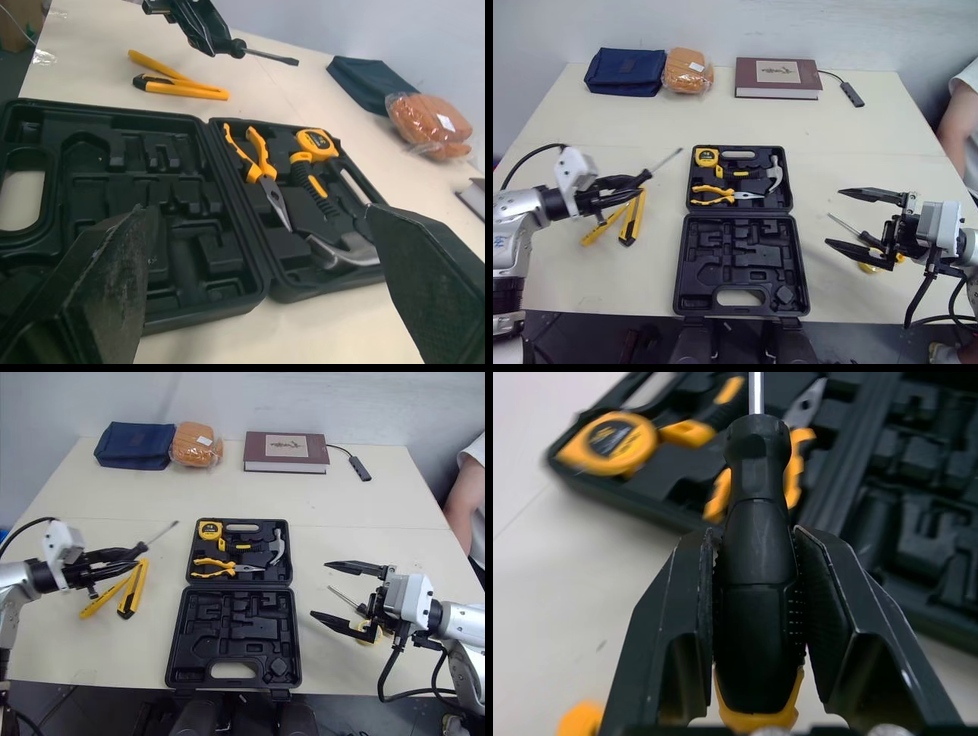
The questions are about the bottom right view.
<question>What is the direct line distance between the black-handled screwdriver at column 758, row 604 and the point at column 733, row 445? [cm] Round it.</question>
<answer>They're about 5 centimetres apart.</answer>
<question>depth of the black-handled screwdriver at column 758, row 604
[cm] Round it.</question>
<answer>7 centimetres.</answer>
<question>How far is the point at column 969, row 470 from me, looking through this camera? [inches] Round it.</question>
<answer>I'd estimate 8 inches.</answer>
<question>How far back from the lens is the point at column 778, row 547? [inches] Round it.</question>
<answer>That's 3 inches.</answer>
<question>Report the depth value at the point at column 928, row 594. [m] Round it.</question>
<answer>Approximately 0.17 metres.</answer>
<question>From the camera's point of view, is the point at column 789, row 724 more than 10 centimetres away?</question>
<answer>No</answer>
